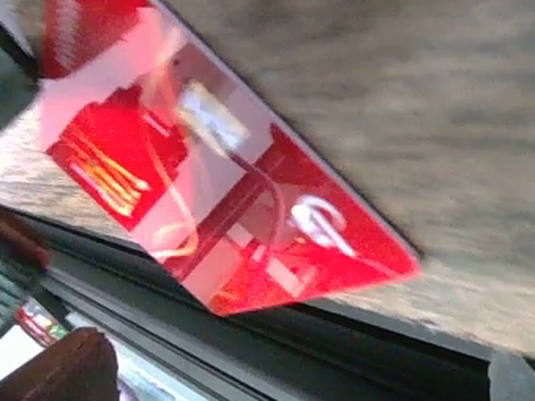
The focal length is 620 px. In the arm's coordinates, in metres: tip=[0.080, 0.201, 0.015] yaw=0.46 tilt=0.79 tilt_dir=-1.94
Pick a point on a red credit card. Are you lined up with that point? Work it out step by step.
Red credit card: pixel (152, 125)
Where the gripper would land if it went straight down: (328, 332)
Offset right in the image ≈ -0.031 m
Offset up in the image ≈ 0.031 m
Image right, in the arm's axes = (cos(yaw), sin(yaw)) = (cos(0.46), sin(0.46)) = (0.896, 0.444)
Image up, in the arm's axes = (-sin(yaw), cos(yaw)) = (-0.444, 0.896)
Move = offset right · image right + offset up · image up = -0.031 · (0.896, 0.444) + 0.031 · (-0.444, 0.896) = (-0.042, 0.014) m
New position = tip + move = (0.080, 0.201) + (-0.042, 0.014) = (0.038, 0.215) m
Distance to move = √((-0.042)² + 0.014²) = 0.044 m
Lined up (within 0.02 m)? 0.044 ≥ 0.02, so no
